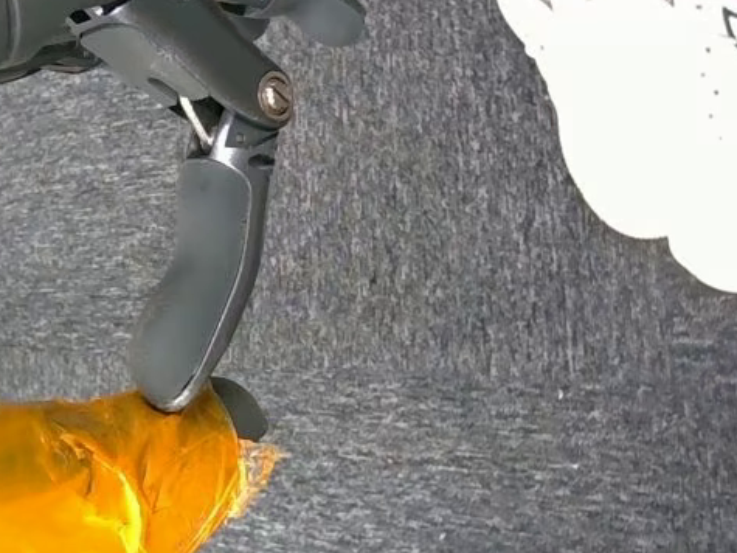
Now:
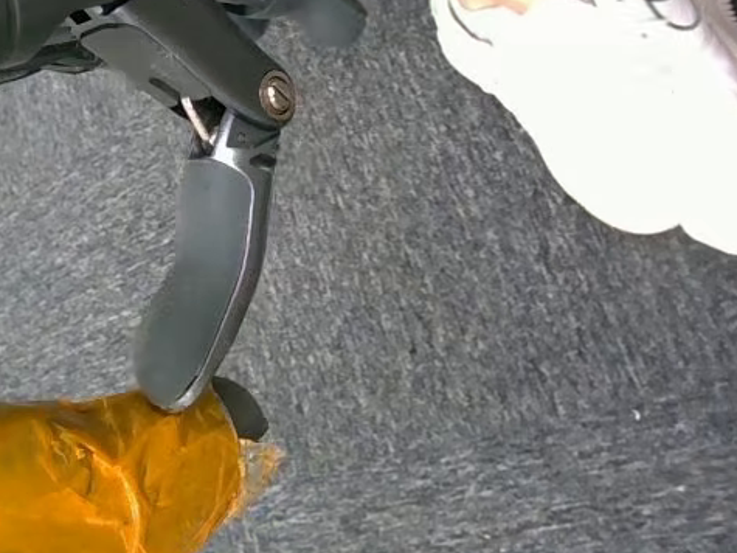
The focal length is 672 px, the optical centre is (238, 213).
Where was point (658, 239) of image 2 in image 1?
[639, 243]
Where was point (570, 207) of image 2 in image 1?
[567, 187]
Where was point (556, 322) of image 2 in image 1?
[516, 291]
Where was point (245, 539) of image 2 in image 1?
hidden
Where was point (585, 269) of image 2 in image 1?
[561, 250]
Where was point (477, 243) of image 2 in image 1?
[466, 196]
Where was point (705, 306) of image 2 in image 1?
[657, 316]
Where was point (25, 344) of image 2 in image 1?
out of view
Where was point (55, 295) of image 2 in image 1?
[36, 130]
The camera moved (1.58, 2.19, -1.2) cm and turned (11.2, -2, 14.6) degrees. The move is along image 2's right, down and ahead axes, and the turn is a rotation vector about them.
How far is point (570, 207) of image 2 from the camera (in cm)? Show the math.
In image 1: (567, 187)
Lens distortion: small
Without the rotation = (567, 187) rotated by (-11.2, 2, -14.6) degrees = (595, 231)
Shift in x = 595 - 570 = 25 px
Pixels from centre = 595 - 238 = 357 px
Depth = (focal length * move right - pixels from centre * move ahead) / shift = (672 * 1.58 - 357 * (-1.2)) / 25 = (1061.76 - (-428.4)) / 25 = 1490.16 / 25 = 59.6 cm
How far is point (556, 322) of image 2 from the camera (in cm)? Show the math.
In image 1: (516, 291)
Lens distortion: small
Without the rotation = (516, 291) rotated by (-11.2, 2, -14.6) degrees = (582, 349)
Shift in y = 349 - 322 = 27 px
Pixels from centre = 349 - 213 = 136 px
Depth = (focal length * move down - pixels from centre * move ahead) / shift = (672 * 2.19 - 136 * (-1.2)) / 27 = (1471.68 - (-163.2)) / 27 = 1634.88 / 27 = 60.6 cm
